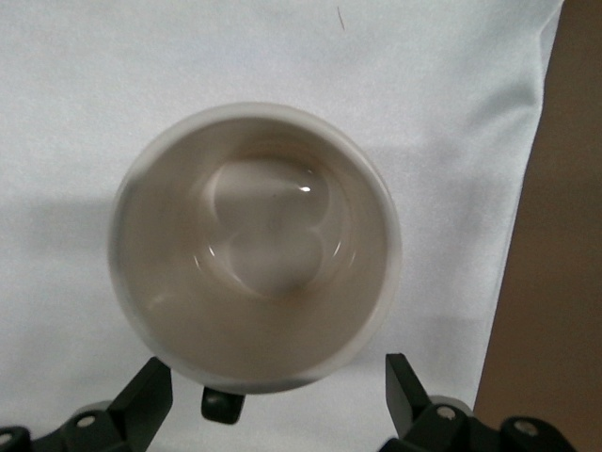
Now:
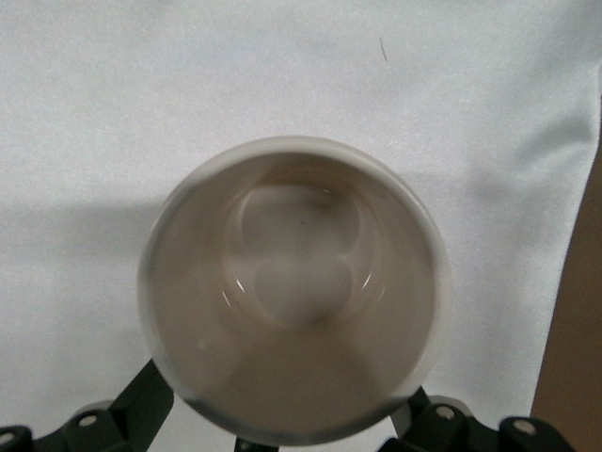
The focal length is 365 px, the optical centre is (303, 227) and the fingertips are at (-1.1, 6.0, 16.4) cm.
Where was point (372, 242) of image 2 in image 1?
[340, 213]
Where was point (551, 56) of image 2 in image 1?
[498, 22]
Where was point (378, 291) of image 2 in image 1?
[346, 259]
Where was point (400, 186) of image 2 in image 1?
[357, 155]
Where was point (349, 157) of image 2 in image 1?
[309, 124]
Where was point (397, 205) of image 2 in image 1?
[356, 175]
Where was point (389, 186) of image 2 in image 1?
[348, 155]
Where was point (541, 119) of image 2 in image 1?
[489, 84]
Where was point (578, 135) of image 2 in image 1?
[524, 99]
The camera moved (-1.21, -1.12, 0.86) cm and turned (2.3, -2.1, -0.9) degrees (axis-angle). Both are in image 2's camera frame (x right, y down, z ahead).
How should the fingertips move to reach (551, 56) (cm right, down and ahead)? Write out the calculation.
Same point in image 1: (498, 22)
Lens distortion: small
With the camera's turn undone = (498, 22) rotated by (-2.3, 2.1, 0.9) degrees = (514, 40)
Parallax in x = 514 − 551 = -37 px
Pixels from centre = 514 − 303 = 211 px
Depth = (focal length × move right − pixels from centre × move ahead) / parallax = (365 × (-1.21) − 211 × 0.86) / (-37) = (-441.65 − 181.46) / (-37) = -623.11 / (-37) = 16.8 cm
Right of the camera ≈ 11.6 cm
Down from the camera ≈ -8.0 cm
From the fingertips = (right, down, depth) − fingertips = (11.6, -8.0, 16.8) − (-1.1, 6.0, 16.4) = (12.7, -14.0, 0.4) cm
Would closing now pinch that exact spot? no
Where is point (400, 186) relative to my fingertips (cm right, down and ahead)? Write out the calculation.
Same point in image 1: (357, 155)
Lens distortion: small
With the camera's turn undone = (357, 155) rotated by (-2.3, 2.1, 0.9) degrees = (371, 171)
Parallax in x = 371 − 400 = -29 px
Pixels from centre = 371 − 303 = 68 px
Depth = (focal length × move right − pixels from centre × move ahead) / parallax = (365 × (-1.21) − 68 × 0.86) / (-29) = (-441.65 − 58.48) / (-29) = -500.13 / (-29) = 17.2 cm
Right of the camera = (x − centre x) × depth / focal length = (400 − 303) × 17.2 / 365 = 4.6 cm
Down from the camera = (y − centre y) × depth / focal length = (186 − 227) × 17.2 / 365 = -1.9 cm
From the fingertips = (right, down, depth) − fingertips = (4.6, -1.9, 17.2) − (-1.1, 6.0, 16.4) = (5.7, -7.9, 0.8) cm
Would closing now pinch that exact spot? no
